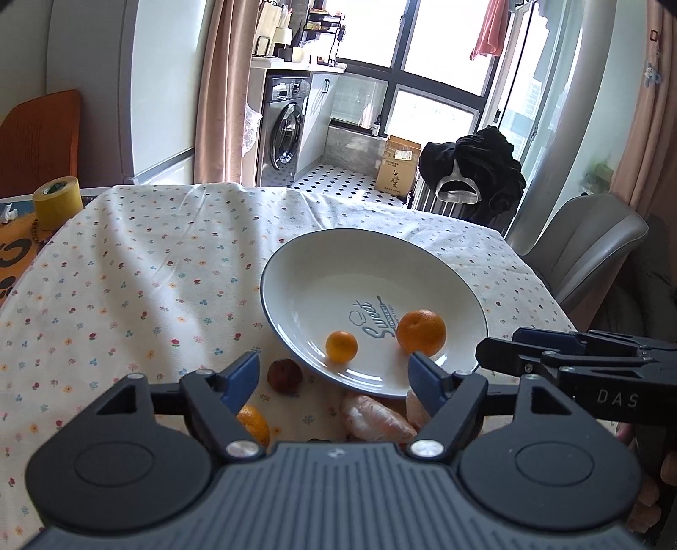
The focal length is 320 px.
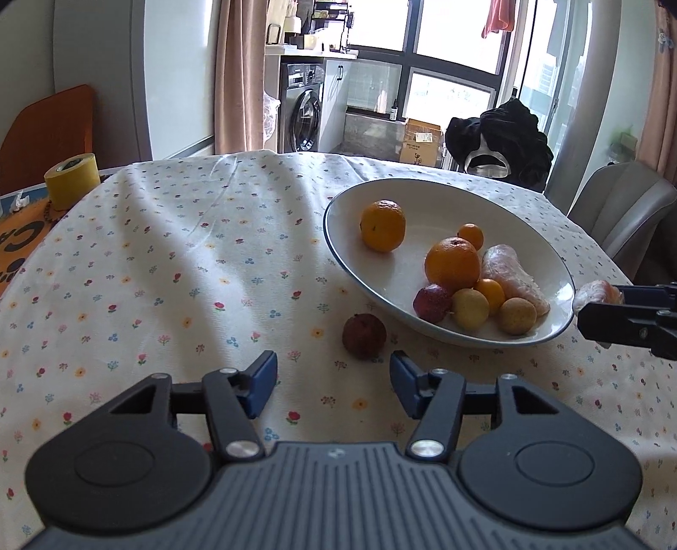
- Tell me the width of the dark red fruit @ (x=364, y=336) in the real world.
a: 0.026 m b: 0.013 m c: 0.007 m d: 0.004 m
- a
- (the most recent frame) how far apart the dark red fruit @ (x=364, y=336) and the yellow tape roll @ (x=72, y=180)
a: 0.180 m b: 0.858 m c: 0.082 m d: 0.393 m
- d
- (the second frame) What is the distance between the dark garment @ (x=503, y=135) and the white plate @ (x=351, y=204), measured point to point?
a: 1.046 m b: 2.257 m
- a
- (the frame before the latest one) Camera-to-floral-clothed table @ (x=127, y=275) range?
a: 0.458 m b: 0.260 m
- b
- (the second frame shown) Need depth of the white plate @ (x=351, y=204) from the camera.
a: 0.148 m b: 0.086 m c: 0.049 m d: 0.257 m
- d
